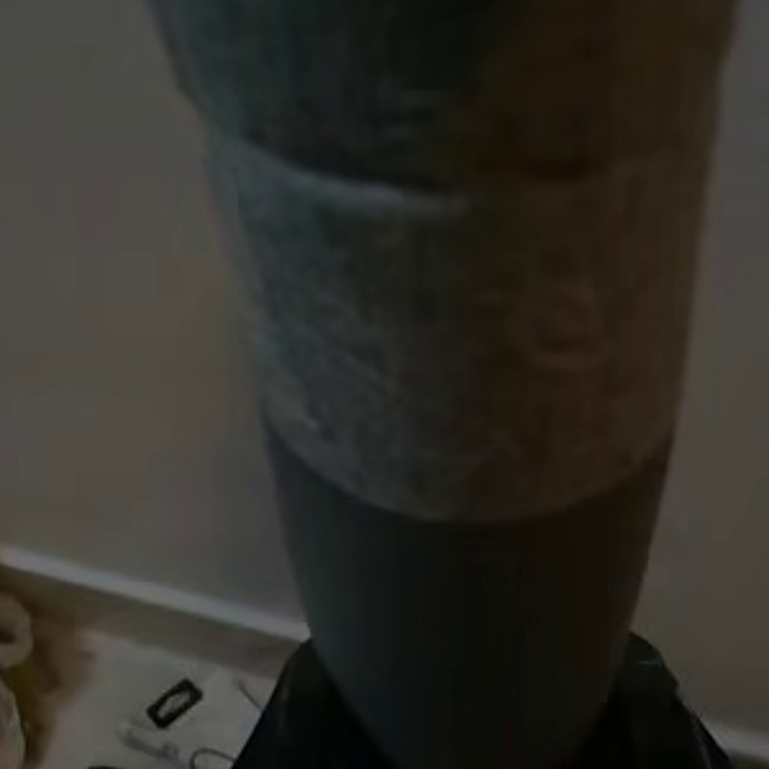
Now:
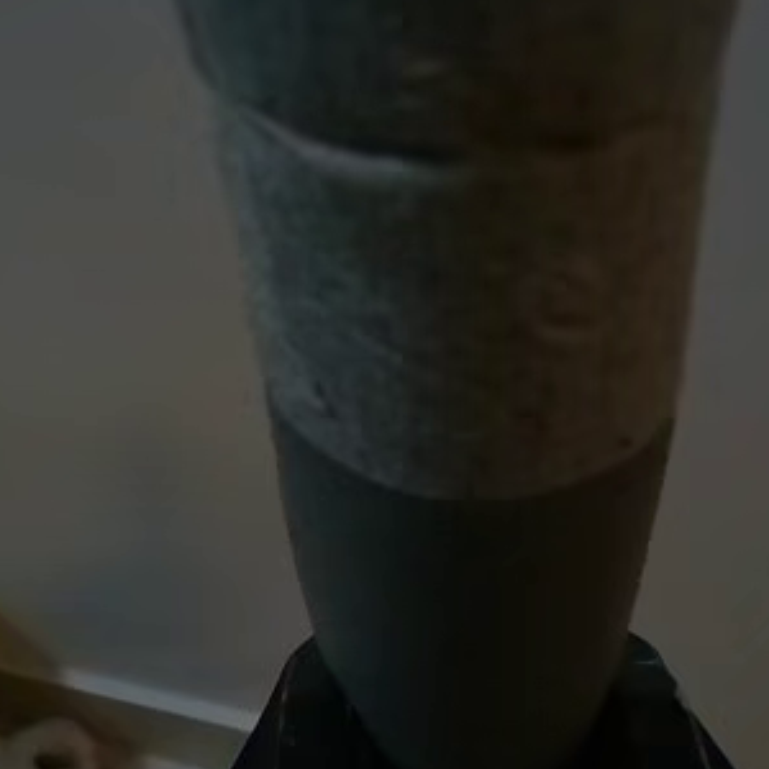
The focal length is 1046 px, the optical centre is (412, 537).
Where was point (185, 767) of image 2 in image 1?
[120, 640]
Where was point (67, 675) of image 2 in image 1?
[3, 553]
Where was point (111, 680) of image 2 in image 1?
[37, 555]
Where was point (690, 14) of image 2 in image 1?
on the gripper
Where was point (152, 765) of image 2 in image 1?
[88, 638]
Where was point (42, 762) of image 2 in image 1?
out of view
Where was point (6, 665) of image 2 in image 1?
out of view
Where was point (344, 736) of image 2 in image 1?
on the gripper
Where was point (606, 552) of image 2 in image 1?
on the gripper
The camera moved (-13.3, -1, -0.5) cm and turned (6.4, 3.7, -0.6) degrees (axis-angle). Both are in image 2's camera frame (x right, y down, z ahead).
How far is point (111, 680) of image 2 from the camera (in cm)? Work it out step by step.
In image 1: (37, 555)
Lens distortion: small
Corrected for the turn = (37, 555) rotated by (-6.4, -3.7, 0.6) degrees = (-45, 670)
Parallax in x = -45 - 111 = -156 px
Pixels from centre = -45 - 412 = -457 px
Depth = (focal length * move right - pixels from centre * move ahead) / parallax = (1046 * (-13.3) - (-457) * (-0.5)) / (-156) = (-13911.8 - 228.5) / (-156) = -14140.3 / (-156) = 90.6 cm
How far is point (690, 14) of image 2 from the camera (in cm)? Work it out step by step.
In image 1: it moves with the camera, so can't triangulate
Depth ~ 5.3 cm
